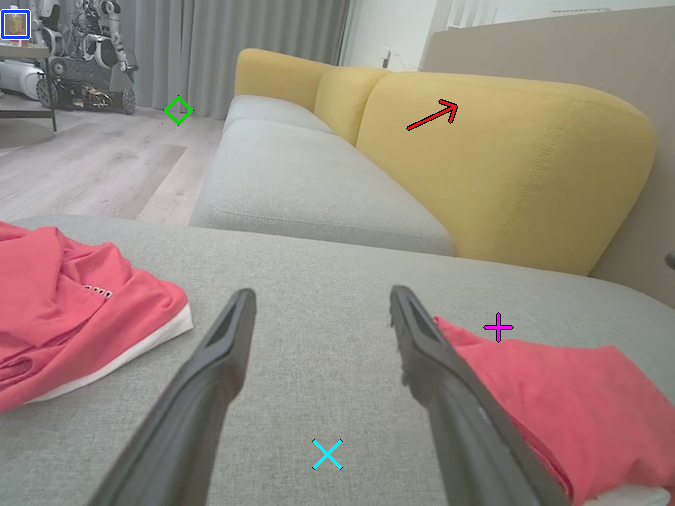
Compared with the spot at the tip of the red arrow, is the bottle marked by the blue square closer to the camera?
No.
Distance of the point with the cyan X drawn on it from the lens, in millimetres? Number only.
210
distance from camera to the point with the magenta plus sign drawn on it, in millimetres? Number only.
373
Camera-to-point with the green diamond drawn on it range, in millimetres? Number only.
3312
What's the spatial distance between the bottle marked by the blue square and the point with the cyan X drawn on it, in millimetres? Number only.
2385
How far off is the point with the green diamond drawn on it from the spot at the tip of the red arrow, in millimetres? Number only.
3193
